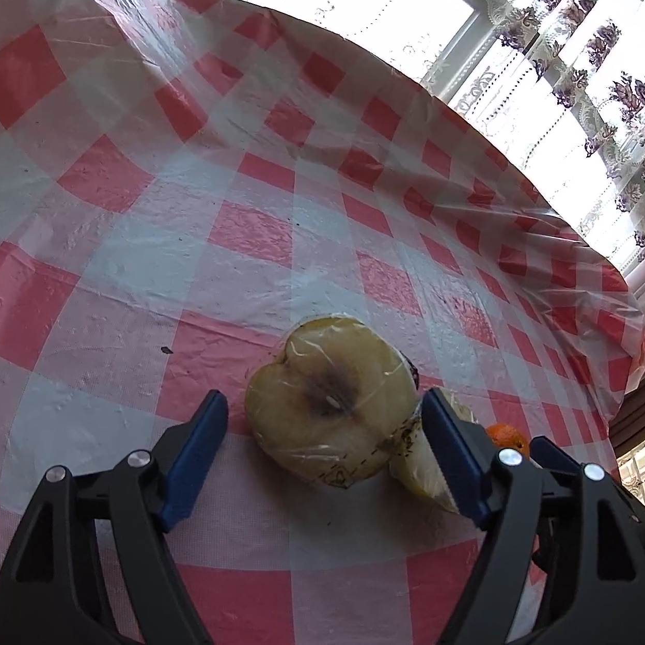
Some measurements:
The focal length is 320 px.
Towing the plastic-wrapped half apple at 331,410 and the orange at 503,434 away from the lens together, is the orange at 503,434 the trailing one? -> no
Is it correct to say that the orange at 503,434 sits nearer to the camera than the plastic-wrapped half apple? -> no
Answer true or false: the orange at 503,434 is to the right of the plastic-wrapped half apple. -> true
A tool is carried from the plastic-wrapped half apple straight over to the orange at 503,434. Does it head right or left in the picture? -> right
